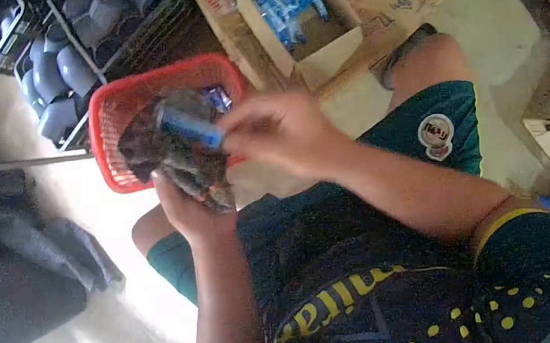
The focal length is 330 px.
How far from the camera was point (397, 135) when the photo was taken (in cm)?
48.4

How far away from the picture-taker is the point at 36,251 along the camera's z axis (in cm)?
112.3

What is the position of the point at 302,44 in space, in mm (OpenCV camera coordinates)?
(65, -290, 708)

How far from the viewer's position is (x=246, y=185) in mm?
1064

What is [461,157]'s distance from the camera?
44.7 centimetres

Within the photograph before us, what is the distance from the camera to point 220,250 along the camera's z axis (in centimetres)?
35.1

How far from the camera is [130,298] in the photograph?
1.304m

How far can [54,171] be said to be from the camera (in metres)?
1.180

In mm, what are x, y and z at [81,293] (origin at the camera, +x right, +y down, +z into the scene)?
(-860, 587, 1218)

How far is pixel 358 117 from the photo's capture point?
0.963 metres

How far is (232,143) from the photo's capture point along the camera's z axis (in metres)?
0.327
